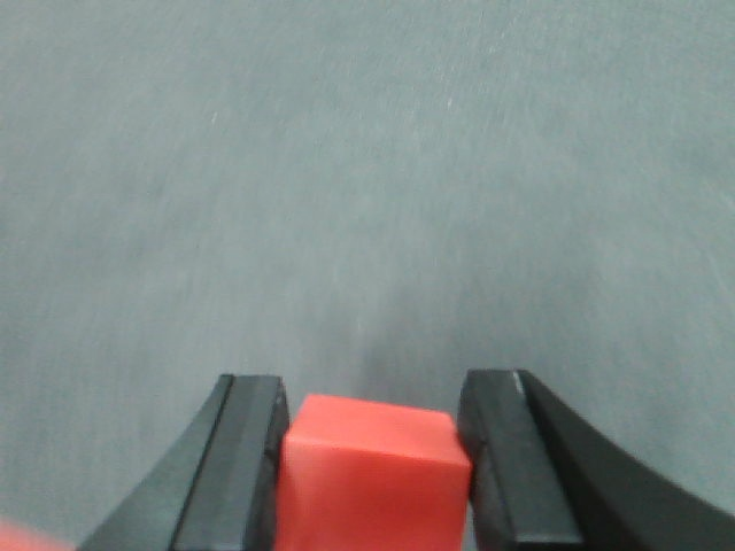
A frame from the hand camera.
<question>How far does the block at [374, 470] lie from the point of view of this shot? Use m. Answer in JSON.</question>
<answer>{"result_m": 0.097}</answer>
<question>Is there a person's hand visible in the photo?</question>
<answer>No, there isn't.</answer>
<question>Check: the point at [185, 148] nearer than 0.2 m to camera? Answer in JSON.</question>
<answer>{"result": false}</answer>
<question>Find the distance between the point at [478, 245] and the block at [374, 470]. Use m. Answer in JSON.</question>
<answer>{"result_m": 0.225}</answer>
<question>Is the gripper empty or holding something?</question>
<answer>The gripper appears to be holding something between its fingers.</answer>
<question>the depth at the point at [226, 47]? Use m. Answer in JSON.</question>
<answer>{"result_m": 0.371}</answer>
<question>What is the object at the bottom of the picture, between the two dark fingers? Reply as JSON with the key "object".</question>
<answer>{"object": "red block"}</answer>
